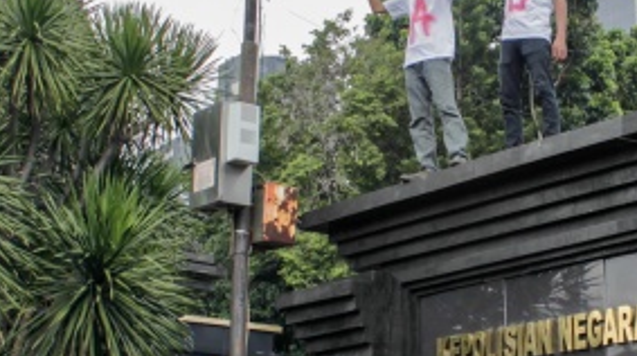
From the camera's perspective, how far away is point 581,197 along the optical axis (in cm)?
860

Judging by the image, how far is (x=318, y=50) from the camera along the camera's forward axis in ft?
91.9

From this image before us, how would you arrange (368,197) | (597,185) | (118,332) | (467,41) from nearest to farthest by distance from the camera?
(597,185) < (368,197) < (118,332) < (467,41)

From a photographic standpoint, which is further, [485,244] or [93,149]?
[93,149]

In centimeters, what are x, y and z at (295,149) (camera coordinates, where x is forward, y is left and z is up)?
(2661, 41, 51)

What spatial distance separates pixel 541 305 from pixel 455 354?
0.78 m

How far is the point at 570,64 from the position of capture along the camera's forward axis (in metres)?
27.3

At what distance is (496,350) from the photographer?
8979 mm

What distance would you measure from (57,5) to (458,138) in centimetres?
573

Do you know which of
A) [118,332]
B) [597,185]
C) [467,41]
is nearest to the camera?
[597,185]

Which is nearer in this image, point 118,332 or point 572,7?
point 118,332

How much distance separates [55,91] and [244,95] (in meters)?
3.86

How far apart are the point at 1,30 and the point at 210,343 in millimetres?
5015

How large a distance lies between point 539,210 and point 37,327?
588 cm

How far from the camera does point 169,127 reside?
48.3ft

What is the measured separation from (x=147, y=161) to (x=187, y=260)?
2.08 metres

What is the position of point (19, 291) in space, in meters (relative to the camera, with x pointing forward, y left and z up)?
(12.61, 2.58, -0.98)

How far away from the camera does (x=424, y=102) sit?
33.8 feet

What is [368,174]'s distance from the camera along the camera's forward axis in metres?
25.4

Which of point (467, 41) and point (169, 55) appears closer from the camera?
point (169, 55)

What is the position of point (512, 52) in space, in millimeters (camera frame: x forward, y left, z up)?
(9740, -1301, 840)

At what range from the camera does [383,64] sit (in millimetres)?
26998

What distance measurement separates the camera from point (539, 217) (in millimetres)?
8867
